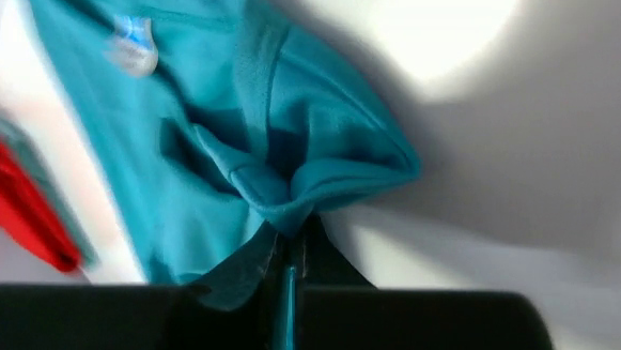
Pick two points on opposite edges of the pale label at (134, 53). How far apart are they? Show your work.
Real size: about 2.7 cm
Edges: (134, 16), (134, 75)
Apparent size = 75 - 16 = 59 px
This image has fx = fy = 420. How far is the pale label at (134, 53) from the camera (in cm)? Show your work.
Depth = focal length * real size / apparent size = 420 * 2.7 / 59 = 19.2 cm
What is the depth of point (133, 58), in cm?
18.3
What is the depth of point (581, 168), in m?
0.092
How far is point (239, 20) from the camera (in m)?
0.131
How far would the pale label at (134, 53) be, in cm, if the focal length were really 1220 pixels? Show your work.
Depth = focal length * real size / apparent size = 1220 * 2.7 / 59 = 55.8 cm
